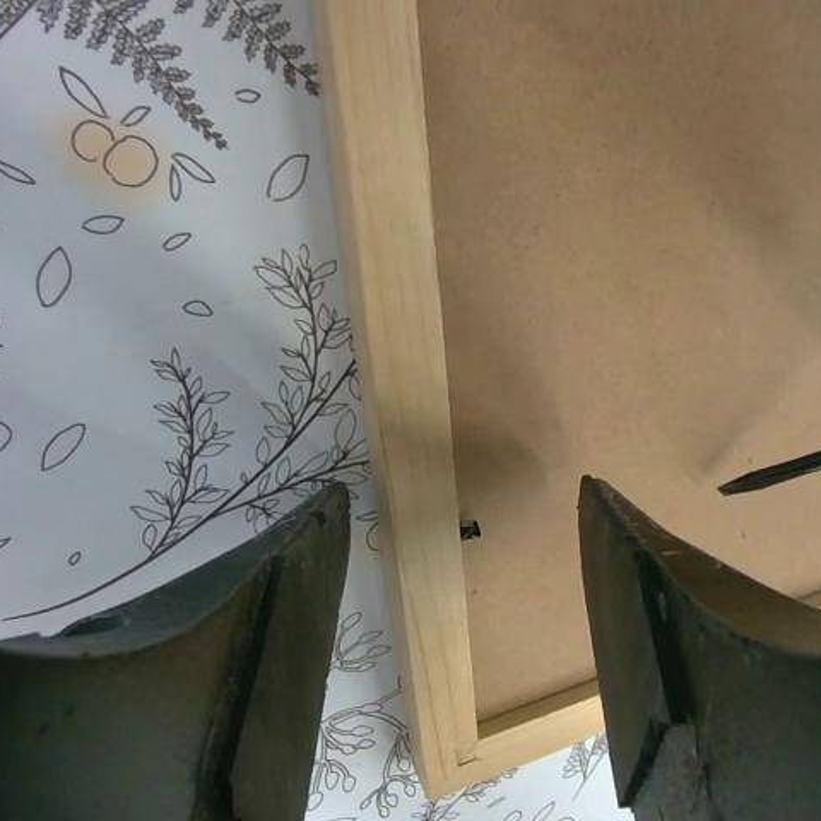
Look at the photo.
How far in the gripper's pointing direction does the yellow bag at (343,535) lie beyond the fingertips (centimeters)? Yellow bag not visible.
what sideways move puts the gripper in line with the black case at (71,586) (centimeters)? Not in view.
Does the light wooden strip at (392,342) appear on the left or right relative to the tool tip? left
